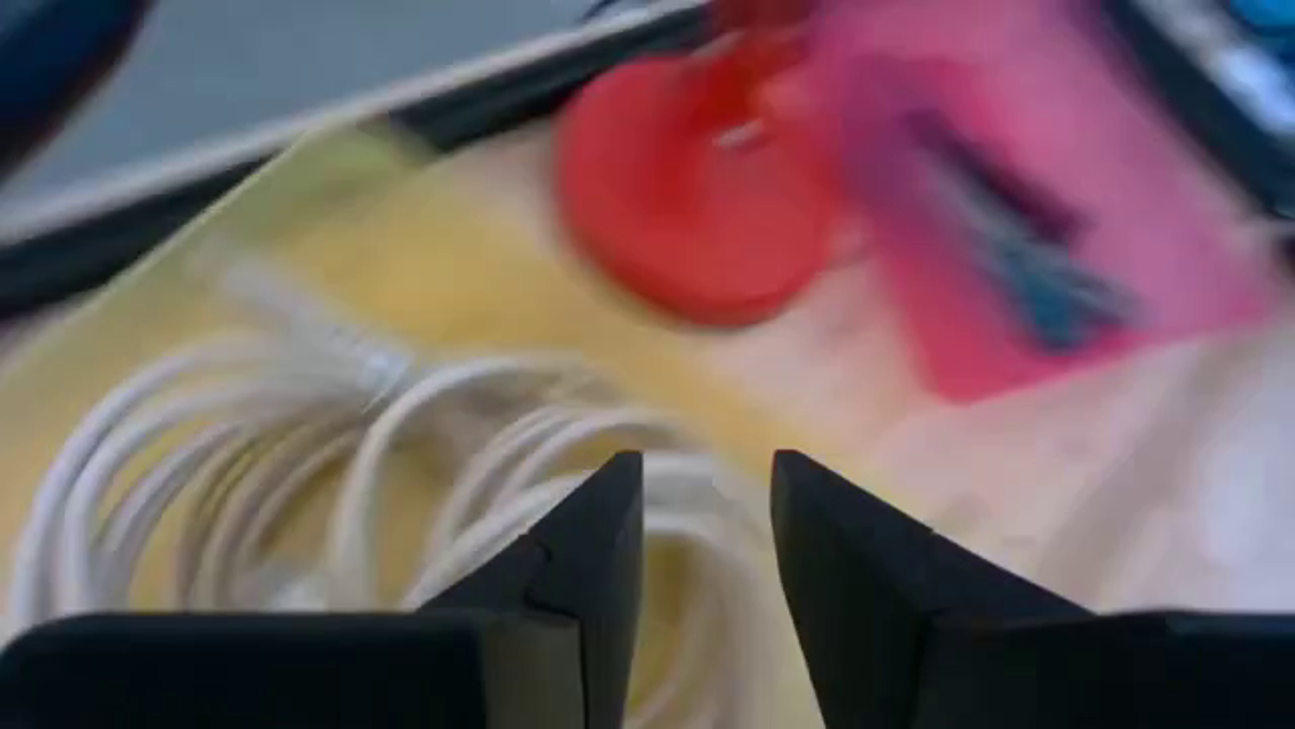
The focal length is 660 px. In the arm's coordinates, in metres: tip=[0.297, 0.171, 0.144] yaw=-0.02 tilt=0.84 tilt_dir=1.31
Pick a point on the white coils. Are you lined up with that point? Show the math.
White coils: pixel (304, 487)
Spot straight below the gripper: (574, 601)
Gap right in the image ≈ -0.100 m
Gap up in the image ≈ 0.033 m
Image right, in the arm's axes = (cos(yaw), sin(yaw)) = (cos(-0.02), sin(-0.02)) = (1.000, -0.020)
Image up, in the arm's axes = (-sin(yaw), cos(yaw)) = (0.020, 1.000)
Move = gap right · image right + gap up · image up = -0.100 · (1.000, -0.020) + 0.033 · (0.020, 1.000) = (-0.099, 0.035) m
Target = tip + move = (0.297, 0.171) + (-0.099, 0.035) = (0.198, 0.206) m
Length of the move = √((-0.099)² + 0.035²) = 0.105 m
Lined up (within 0.02 m)? 0.105 ≥ 0.02, so no
